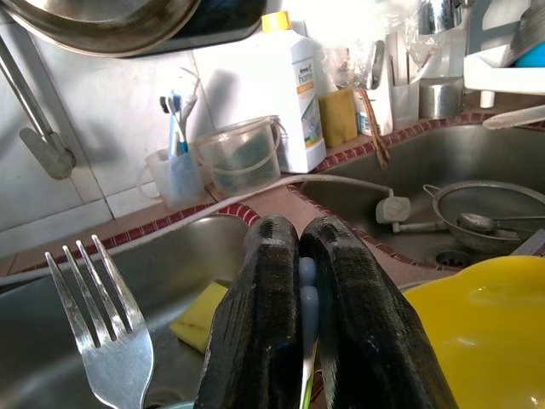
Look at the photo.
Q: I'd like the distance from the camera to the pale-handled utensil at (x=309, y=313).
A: Roughly 74 millimetres.
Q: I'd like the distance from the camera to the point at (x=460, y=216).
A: Roughly 577 millimetres.
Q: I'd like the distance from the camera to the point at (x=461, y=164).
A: Roughly 654 millimetres.
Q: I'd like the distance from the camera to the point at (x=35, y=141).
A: Roughly 394 millimetres.
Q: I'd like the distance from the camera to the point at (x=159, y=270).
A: Roughly 491 millimetres.
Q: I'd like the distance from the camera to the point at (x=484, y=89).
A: Roughly 617 millimetres.
